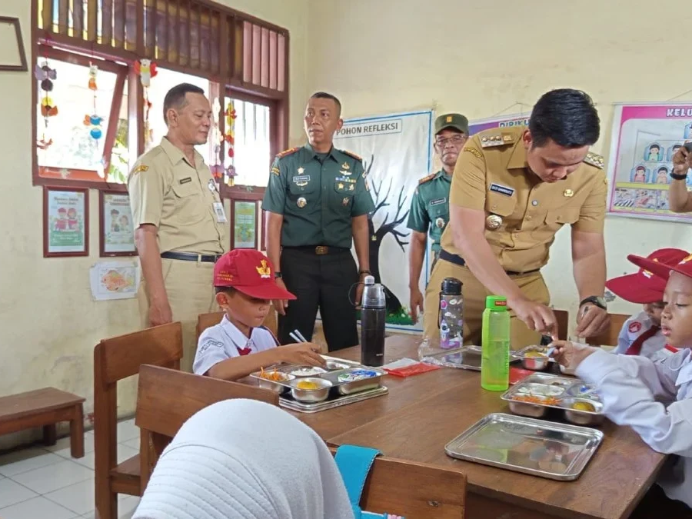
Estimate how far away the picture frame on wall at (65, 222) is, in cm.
293.0
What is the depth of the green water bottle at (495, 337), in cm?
143.5
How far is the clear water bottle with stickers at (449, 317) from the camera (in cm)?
190.8
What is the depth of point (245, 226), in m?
3.860
